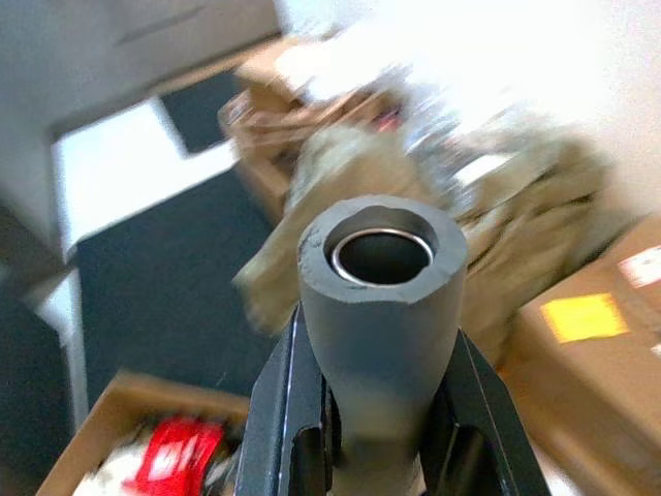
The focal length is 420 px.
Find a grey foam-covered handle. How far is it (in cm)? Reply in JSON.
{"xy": [382, 338], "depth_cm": 5.9}
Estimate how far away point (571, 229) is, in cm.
72.3
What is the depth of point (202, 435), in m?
0.764
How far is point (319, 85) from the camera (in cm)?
94.1
